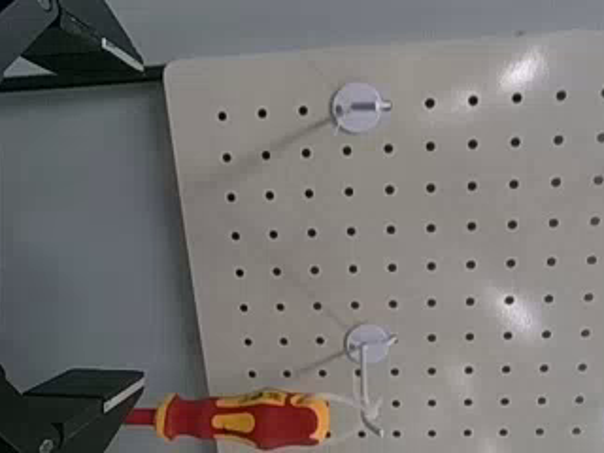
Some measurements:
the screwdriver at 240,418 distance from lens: 23.2 centimetres.
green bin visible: No.
